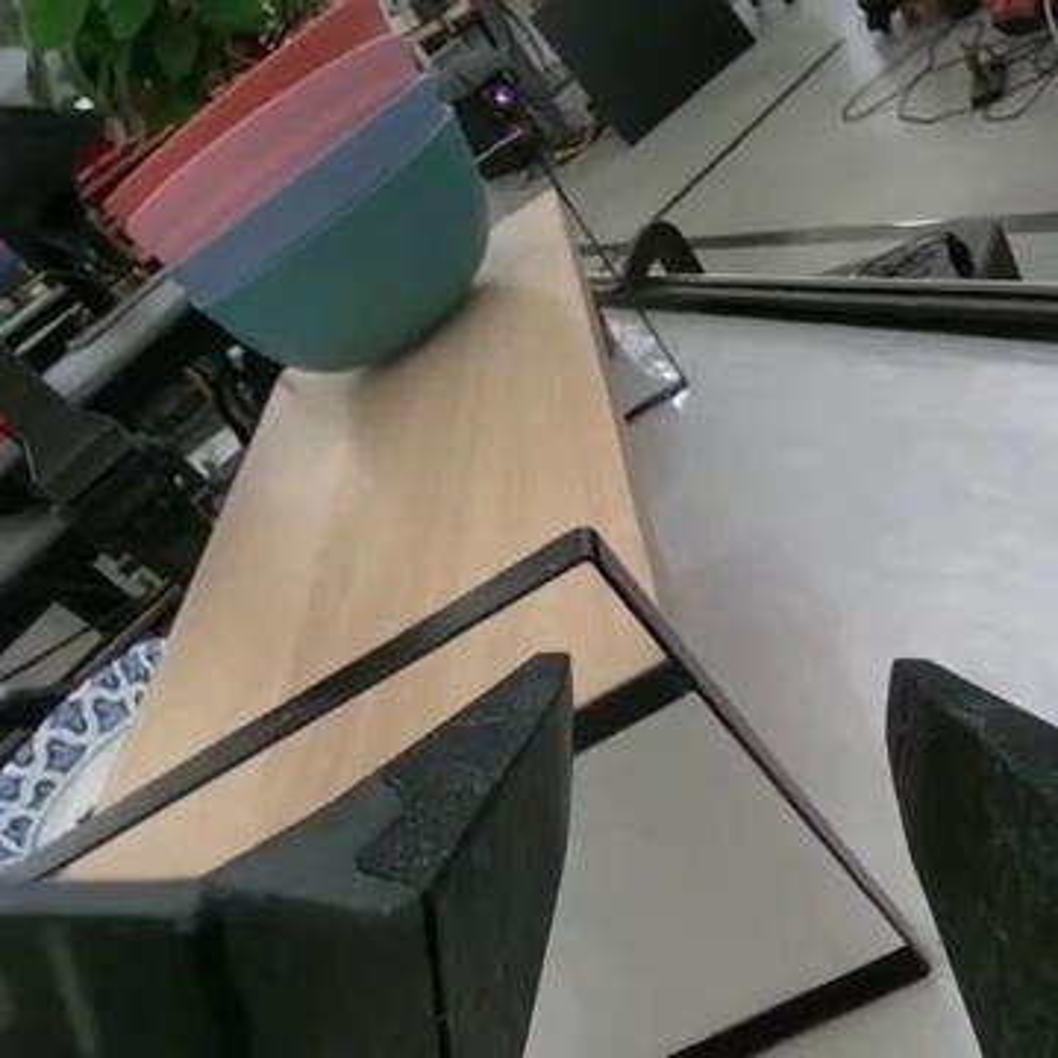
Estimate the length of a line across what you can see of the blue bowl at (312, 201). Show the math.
Physical size: about 14.0 cm
Edges: (192, 289), (440, 100)
Apparent size = sqrt((440 - 192)^2 + (289 - 100)^2) = 312 px
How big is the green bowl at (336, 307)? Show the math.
Physical size: about 13.3 cm
Edges: (268, 356), (483, 191)
Apparent size = sqrt((483 - 268)^2 + (356 - 191)^2) = 271 px
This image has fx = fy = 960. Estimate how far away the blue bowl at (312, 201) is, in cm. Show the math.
Distance from the camera = focal length * physical size / apparent size = 960 * 14.0 / 312 = 43.1 cm
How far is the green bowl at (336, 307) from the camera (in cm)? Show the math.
Distance from the camera = focal length * physical size / apparent size = 960 * 13.3 / 271 = 47.1 cm
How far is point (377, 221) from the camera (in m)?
0.432
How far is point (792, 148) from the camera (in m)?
3.446
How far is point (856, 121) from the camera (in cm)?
329.2
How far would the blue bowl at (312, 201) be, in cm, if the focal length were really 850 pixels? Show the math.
Distance from the camera = focal length * physical size / apparent size = 850 * 14.0 / 312 = 38.1 cm
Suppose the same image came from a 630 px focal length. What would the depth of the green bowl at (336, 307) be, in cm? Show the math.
Distance from the camera = focal length * physical size / apparent size = 630 * 13.3 / 271 = 30.9 cm
